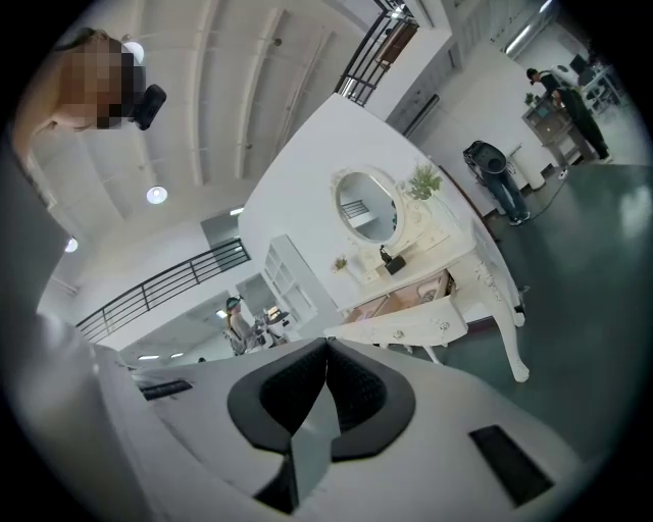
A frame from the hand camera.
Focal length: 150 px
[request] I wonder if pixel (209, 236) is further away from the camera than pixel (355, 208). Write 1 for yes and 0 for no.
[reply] 1
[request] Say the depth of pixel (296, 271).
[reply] about 1.92 m
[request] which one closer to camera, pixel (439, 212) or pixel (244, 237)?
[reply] pixel (439, 212)
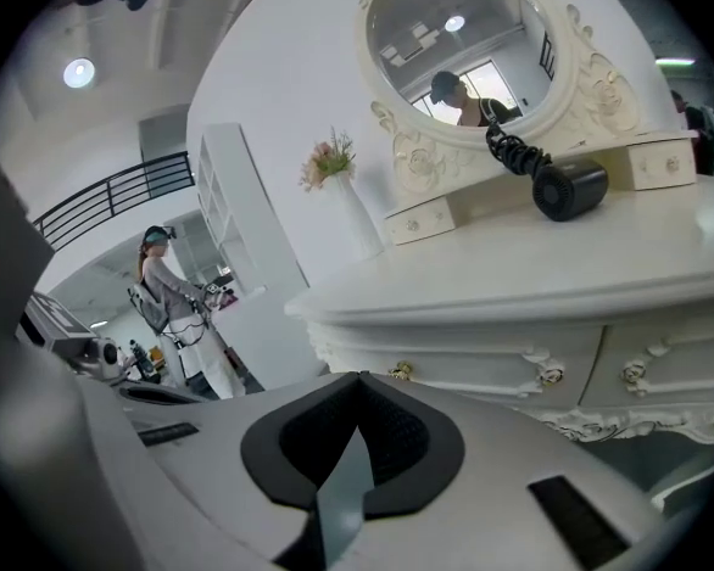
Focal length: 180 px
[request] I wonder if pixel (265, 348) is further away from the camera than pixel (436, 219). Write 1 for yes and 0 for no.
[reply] 1
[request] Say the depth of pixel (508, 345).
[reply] about 0.12 m
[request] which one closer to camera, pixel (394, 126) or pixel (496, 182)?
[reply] pixel (496, 182)
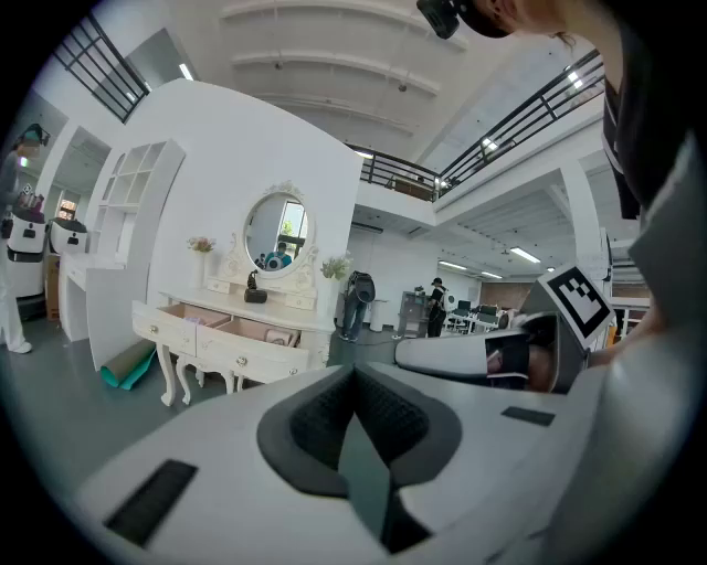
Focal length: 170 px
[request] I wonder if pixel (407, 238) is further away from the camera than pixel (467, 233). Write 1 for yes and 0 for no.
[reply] 1
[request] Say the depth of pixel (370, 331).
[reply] about 3.49 m
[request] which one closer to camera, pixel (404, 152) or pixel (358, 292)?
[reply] pixel (358, 292)
